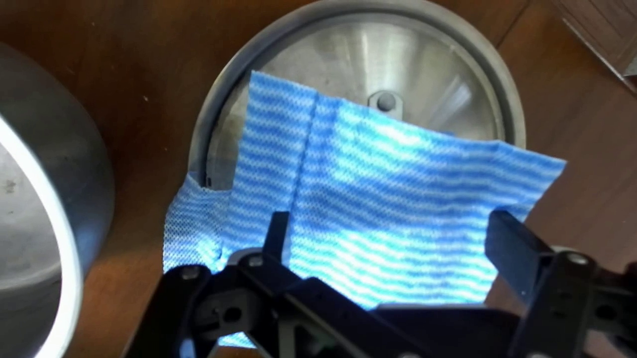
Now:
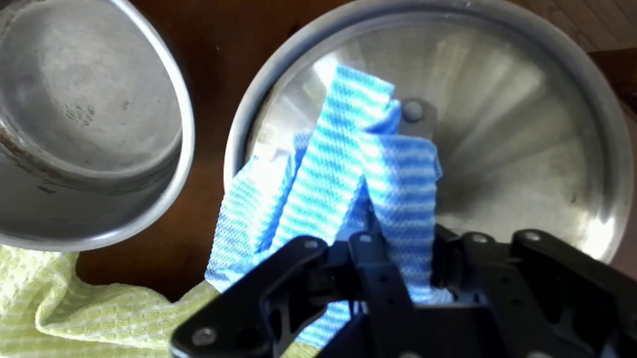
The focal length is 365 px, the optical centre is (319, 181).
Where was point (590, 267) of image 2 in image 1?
on the gripper
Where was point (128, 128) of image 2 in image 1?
[17, 219]
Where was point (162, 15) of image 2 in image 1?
[57, 56]
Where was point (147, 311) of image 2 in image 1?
out of view
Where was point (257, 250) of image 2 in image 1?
out of view
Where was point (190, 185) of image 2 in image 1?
[121, 285]
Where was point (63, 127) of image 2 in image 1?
out of view
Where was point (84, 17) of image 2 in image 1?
out of view
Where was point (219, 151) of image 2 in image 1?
[158, 238]
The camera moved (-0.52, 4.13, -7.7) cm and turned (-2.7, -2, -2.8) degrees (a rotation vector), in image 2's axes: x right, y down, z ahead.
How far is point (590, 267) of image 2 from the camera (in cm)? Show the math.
In image 1: it moves with the camera, so can't triangulate
Depth ≈ 10.9 cm
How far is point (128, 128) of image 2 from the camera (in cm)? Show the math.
In image 1: (17, 219)
Lens distortion: small
With the camera's turn undone = (17, 219) rotated by (2.7, 2, 2.8) degrees = (38, 187)
Disparity in x = 38 − 128 = -90 px
Pixels from centre = 38 − 319 = -281 px
Depth = (focal length × move right − pixels from centre × move ahead) / disparity = (365 × (-0.52) − (-281) × (-7.7)) / (-90) = (-189.8 − 2163.7) / (-90) = -2353.5 / (-90) = 26.1 cm
